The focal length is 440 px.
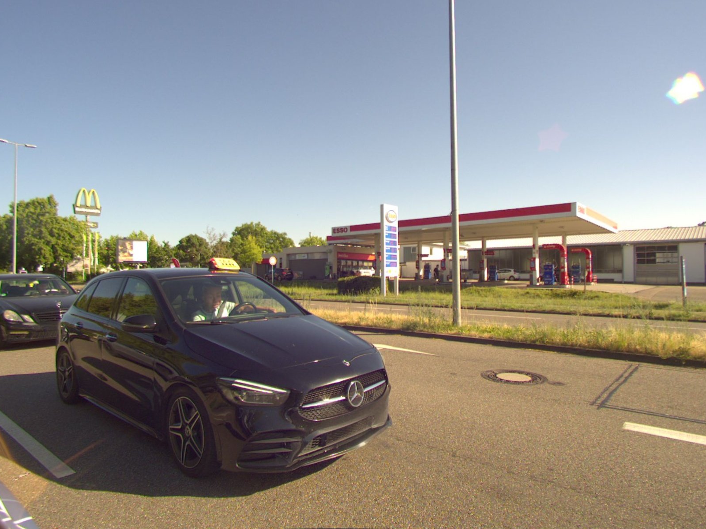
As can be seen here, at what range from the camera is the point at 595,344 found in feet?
25.6

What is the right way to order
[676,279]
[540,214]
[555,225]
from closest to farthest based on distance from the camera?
[540,214] < [555,225] < [676,279]

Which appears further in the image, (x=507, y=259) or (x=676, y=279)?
(x=507, y=259)

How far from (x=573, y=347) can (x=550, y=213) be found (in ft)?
89.2

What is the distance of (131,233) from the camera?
69.4m

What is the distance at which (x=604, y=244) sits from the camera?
50.7m

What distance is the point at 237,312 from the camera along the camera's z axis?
206 inches

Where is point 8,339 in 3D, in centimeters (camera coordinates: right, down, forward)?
(-650, 138, 805)

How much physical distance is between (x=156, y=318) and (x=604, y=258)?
55413 millimetres

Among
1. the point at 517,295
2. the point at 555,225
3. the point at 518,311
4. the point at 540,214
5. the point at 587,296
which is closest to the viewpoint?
the point at 518,311

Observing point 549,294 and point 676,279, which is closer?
point 549,294

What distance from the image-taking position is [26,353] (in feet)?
26.4

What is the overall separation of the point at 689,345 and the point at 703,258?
4869 centimetres

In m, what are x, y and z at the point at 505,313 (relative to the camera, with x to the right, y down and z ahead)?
(6.92, 2.16, 20.40)

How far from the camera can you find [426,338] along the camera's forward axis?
947 cm

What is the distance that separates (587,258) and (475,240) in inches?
515

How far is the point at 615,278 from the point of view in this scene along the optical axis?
5029 centimetres

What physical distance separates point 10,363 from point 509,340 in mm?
8956

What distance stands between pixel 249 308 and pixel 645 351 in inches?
253

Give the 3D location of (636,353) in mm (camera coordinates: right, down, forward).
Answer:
(4534, 1387, 7245)

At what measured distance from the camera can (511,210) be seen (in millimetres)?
34143

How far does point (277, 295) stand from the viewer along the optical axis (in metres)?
4.82

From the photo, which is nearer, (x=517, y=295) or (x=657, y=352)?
(x=657, y=352)
